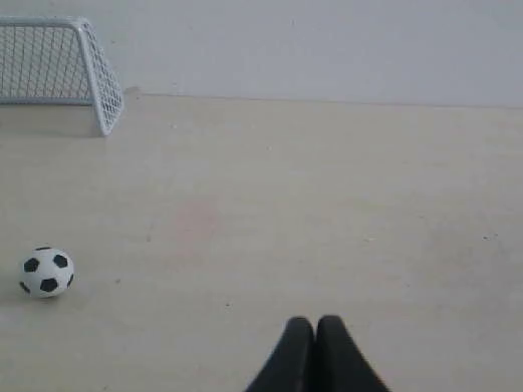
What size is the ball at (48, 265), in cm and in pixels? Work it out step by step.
Physical span ~ 3.7 cm
Opposite edges: (42, 298), (52, 247)
Span in the image = sqrt((52 - 42)**2 + (298 - 247)**2) = 52 px
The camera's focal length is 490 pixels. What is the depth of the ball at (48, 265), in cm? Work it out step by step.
Distance from the camera = focal length * physical span / span in the image = 490 * 3.7 / 52 = 34.9 cm
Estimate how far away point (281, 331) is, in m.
0.34
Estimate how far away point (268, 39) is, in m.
0.61
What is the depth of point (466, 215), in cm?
46.3
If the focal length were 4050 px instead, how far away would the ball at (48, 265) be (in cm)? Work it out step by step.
Distance from the camera = focal length * physical span / span in the image = 4050 * 3.7 / 52 = 288.2 cm
